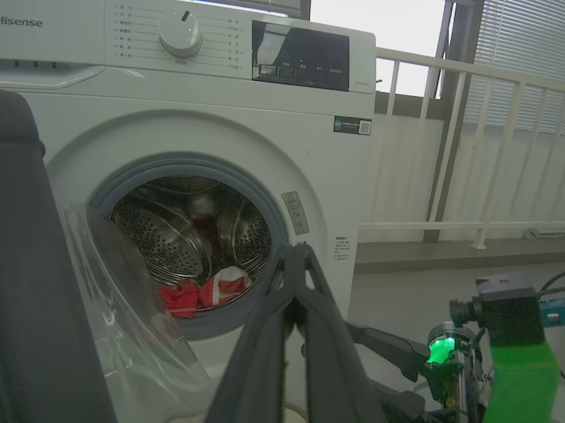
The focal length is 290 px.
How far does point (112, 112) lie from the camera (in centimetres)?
37.1

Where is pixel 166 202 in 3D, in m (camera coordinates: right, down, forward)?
(-0.314, -0.023, 0.786)

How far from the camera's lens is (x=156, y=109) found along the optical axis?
1.251 feet

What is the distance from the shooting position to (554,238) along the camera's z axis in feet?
5.770

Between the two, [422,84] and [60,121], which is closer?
[60,121]

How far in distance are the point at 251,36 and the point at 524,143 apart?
72.17 inches

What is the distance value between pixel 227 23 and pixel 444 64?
1.331 meters

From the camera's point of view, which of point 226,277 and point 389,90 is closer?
point 226,277

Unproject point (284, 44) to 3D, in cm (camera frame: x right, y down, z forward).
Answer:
(0.4, -24.4, 40.4)

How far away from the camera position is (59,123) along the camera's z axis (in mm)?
361

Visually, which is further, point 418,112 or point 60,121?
point 418,112

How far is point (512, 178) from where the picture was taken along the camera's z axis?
158.4cm

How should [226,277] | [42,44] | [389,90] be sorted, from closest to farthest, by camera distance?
[42,44] < [226,277] < [389,90]

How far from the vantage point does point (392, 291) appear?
1.360 meters

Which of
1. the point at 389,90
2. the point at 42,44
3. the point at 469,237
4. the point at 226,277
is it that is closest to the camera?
the point at 42,44

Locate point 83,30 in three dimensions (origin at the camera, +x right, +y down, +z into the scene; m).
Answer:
(-0.250, -0.229, 0.347)

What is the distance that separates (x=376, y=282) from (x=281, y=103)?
48.26 inches

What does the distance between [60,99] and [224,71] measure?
0.211m

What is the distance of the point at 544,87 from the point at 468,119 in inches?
17.65

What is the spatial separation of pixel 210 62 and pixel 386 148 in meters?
1.298

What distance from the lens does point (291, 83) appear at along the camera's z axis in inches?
16.34

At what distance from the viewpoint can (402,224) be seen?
160.5cm

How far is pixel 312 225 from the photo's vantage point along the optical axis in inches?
19.53
